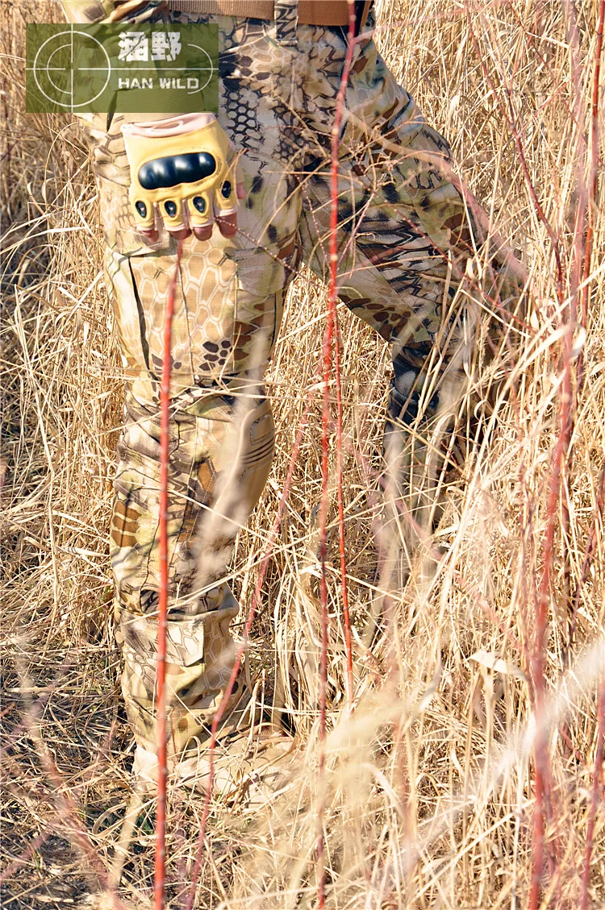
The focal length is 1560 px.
Input: Checking: how far is the tactical glove near column 182, row 176 from the cargo pocket on thigh near column 259, row 305?
1: 0.03 m 2: 0.24 m 3: 0.12 m 4: 0.06 m
Output: 2
